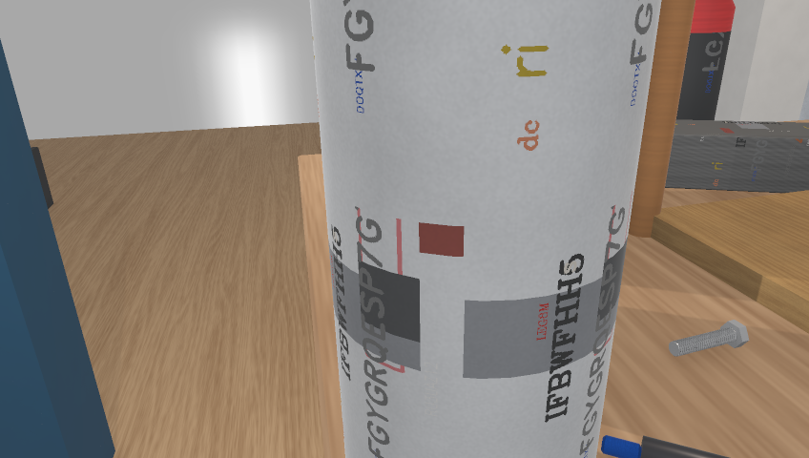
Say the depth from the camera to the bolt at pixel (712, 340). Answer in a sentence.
I'd say 220 millimeters.
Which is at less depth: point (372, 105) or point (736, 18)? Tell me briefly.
point (372, 105)
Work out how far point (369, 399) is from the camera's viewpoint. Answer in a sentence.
It's 124 millimeters away.
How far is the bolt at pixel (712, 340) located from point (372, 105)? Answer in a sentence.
They're about 186 millimeters apart.
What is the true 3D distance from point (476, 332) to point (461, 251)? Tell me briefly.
About 17 millimeters.
